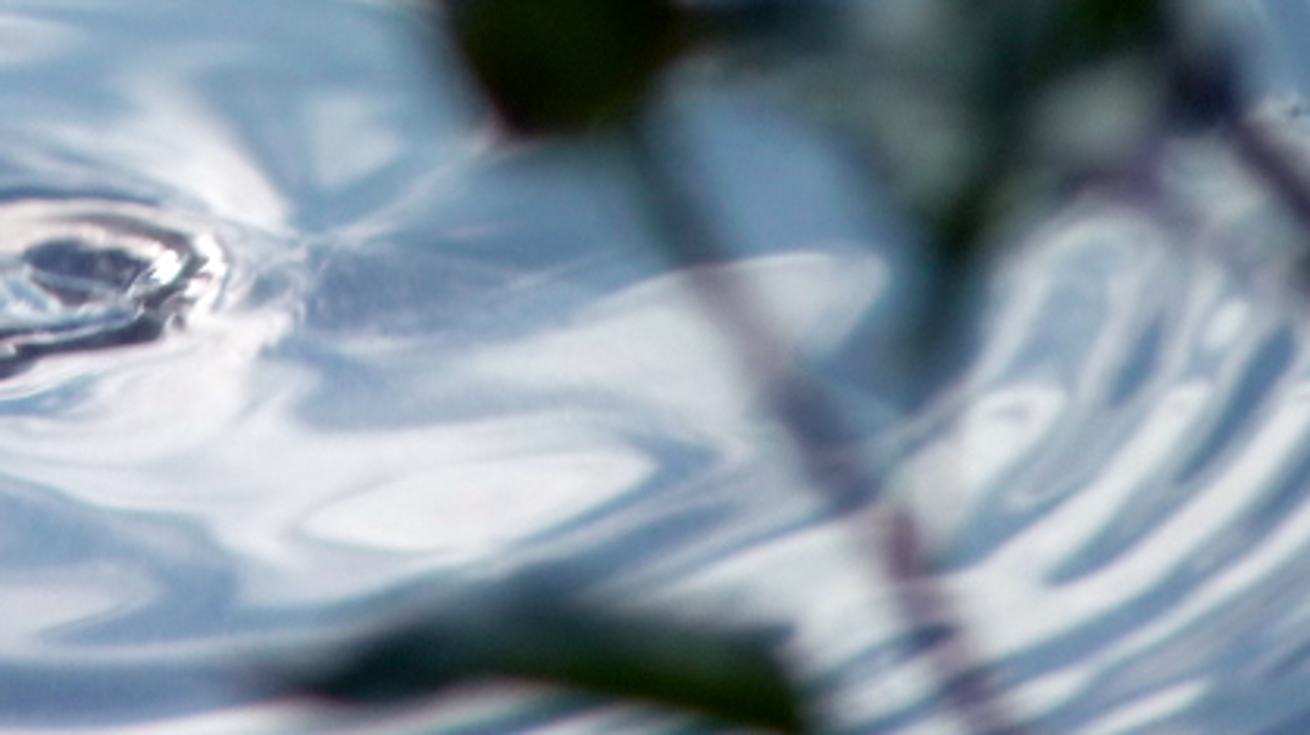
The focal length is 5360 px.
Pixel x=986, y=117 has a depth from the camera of 487 millimeters.
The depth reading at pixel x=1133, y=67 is 491 millimeters.
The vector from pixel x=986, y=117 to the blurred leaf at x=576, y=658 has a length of 62 millimeters.
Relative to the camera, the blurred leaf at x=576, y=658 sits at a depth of 495 millimeters.
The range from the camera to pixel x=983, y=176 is 485 millimeters.
